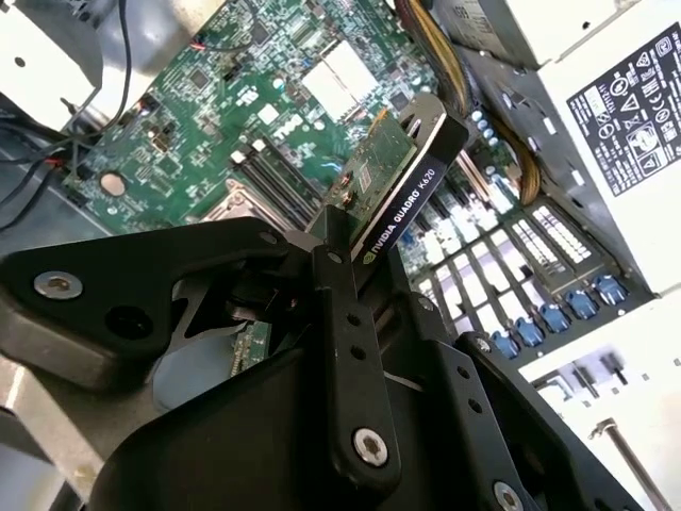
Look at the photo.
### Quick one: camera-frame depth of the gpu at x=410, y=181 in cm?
About 12.8 centimeters.

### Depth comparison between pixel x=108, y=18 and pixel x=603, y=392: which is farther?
Pixel x=603, y=392.

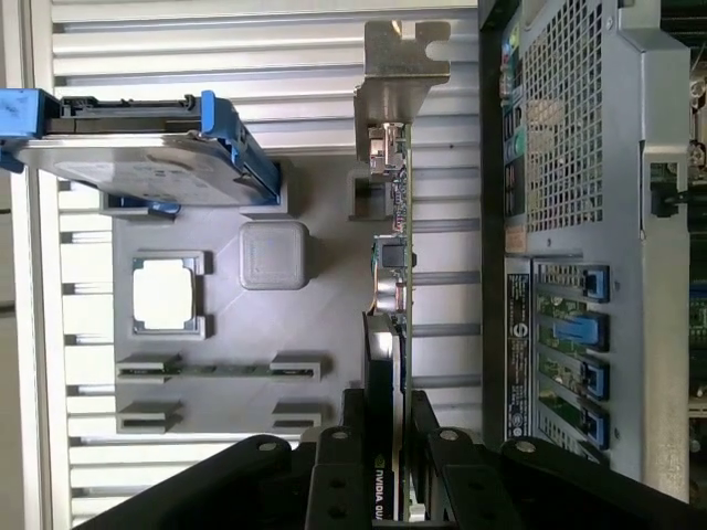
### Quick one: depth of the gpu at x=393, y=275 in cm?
About 16.3 centimeters.

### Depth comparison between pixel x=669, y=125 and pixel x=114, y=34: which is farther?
Pixel x=114, y=34.

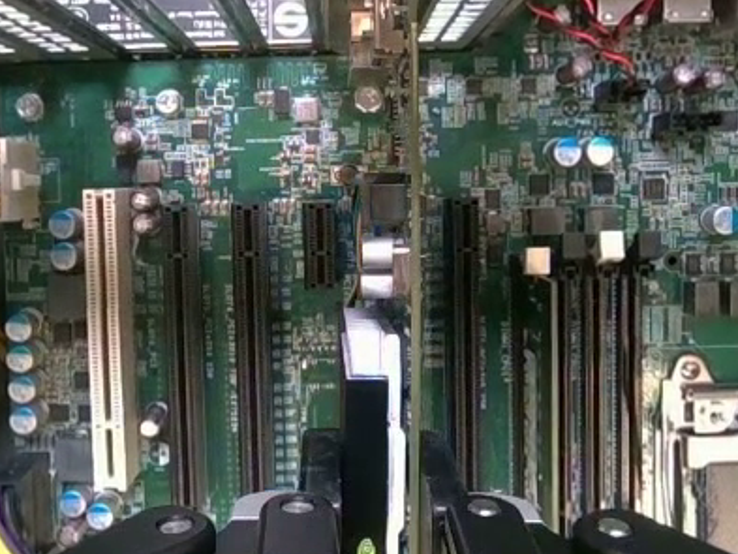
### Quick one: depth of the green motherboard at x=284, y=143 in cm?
About 21.3 centimeters.

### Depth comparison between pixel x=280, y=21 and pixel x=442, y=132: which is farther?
Pixel x=442, y=132.

